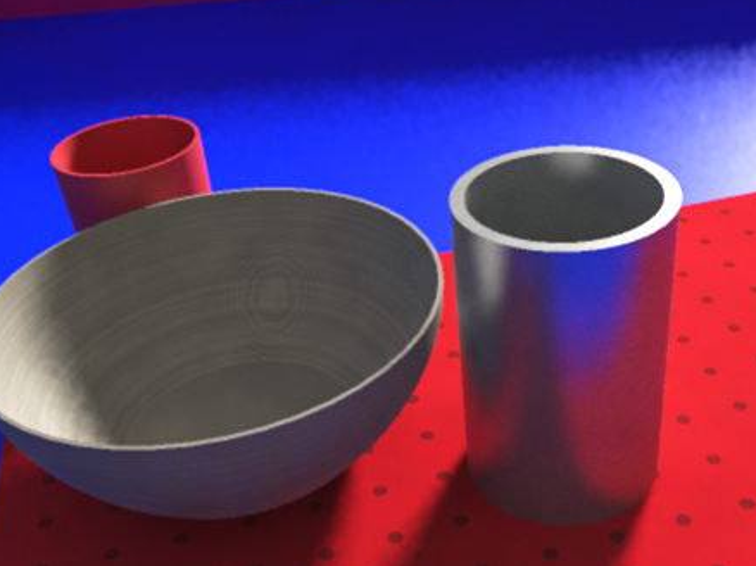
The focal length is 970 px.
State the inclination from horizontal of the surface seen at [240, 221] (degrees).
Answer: 76
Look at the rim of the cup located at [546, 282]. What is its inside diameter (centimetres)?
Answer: 6
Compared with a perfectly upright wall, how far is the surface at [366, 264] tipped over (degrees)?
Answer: 23
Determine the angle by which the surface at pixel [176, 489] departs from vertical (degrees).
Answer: 19
